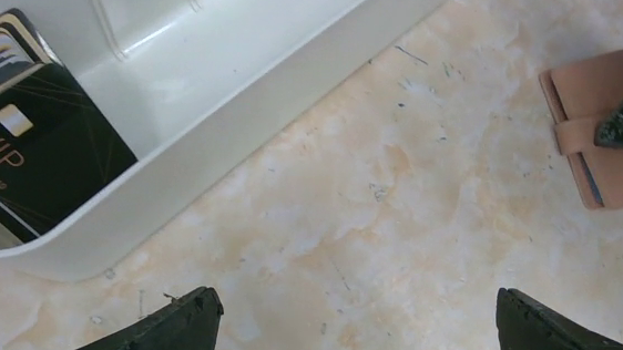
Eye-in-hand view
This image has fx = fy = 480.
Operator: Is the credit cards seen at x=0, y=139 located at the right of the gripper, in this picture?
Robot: Nope.
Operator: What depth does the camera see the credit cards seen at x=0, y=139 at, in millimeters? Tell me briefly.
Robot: Somewhere near 194 millimetres.
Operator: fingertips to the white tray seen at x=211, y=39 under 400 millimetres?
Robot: Yep.
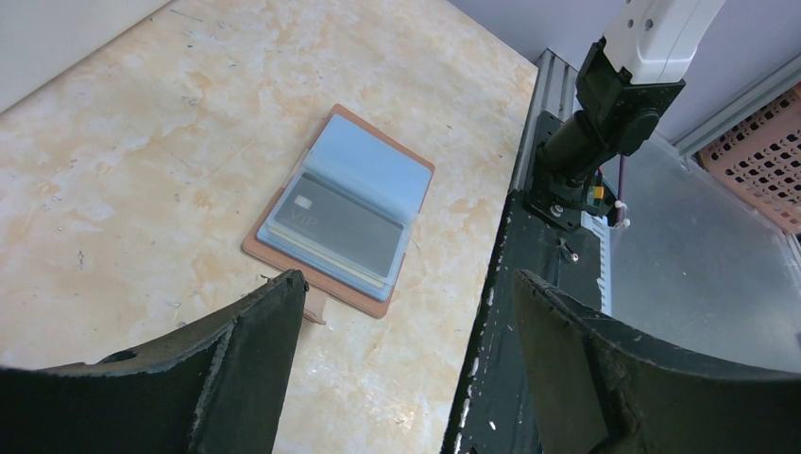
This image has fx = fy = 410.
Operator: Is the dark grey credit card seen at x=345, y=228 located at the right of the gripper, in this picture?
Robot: Nope.
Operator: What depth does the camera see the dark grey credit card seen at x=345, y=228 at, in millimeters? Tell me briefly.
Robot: Somewhere near 289 millimetres.
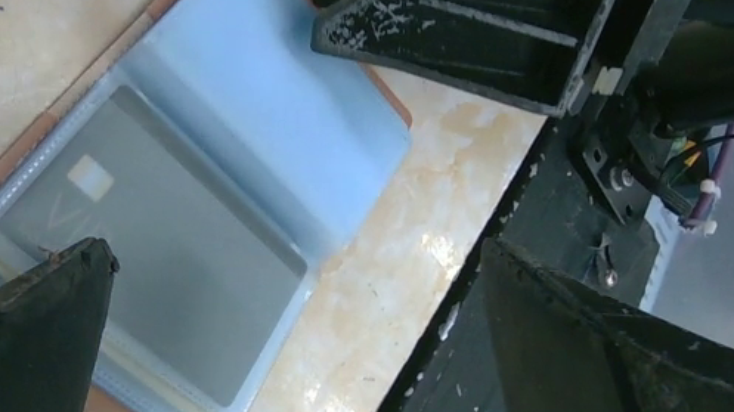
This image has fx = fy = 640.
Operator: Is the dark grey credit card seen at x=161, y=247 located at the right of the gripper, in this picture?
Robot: Nope.
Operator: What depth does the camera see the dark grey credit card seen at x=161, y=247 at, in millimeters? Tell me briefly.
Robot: Somewhere near 181 millimetres.
